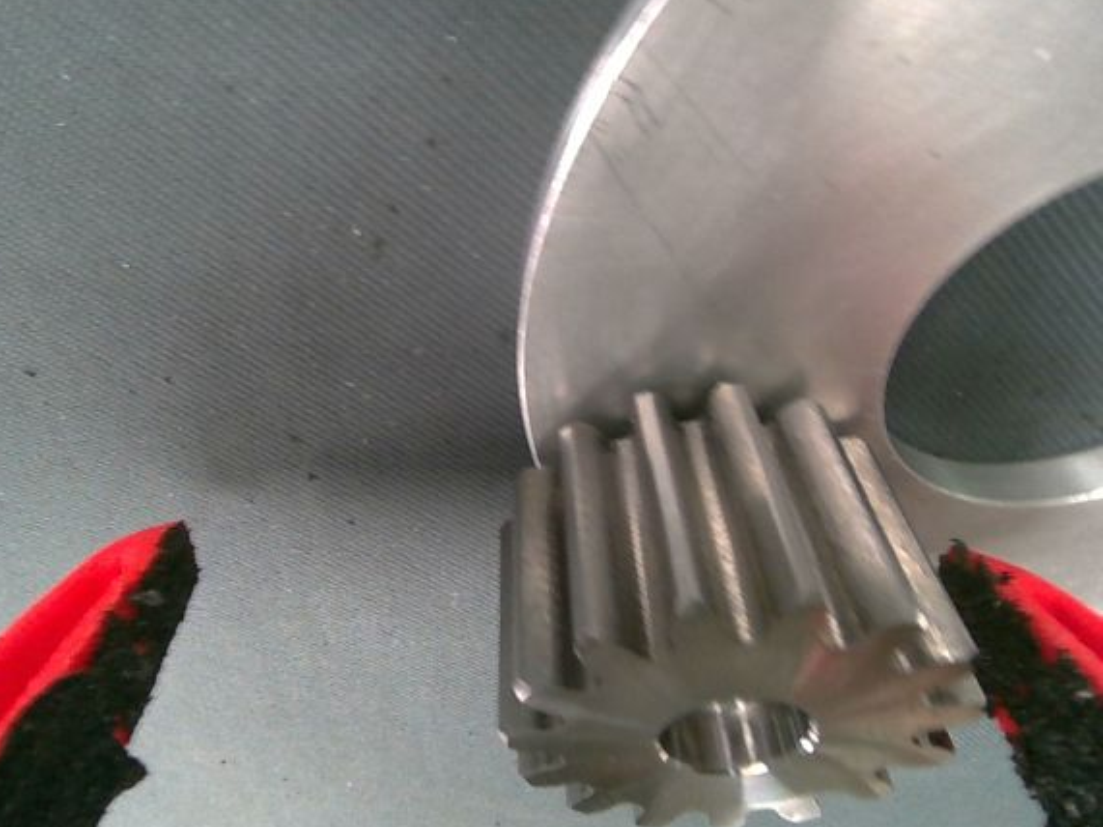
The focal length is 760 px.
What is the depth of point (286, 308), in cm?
9.3
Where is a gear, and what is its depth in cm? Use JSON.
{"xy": [736, 638], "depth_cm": 6.8}
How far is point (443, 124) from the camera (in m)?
0.078
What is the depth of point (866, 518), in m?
0.073
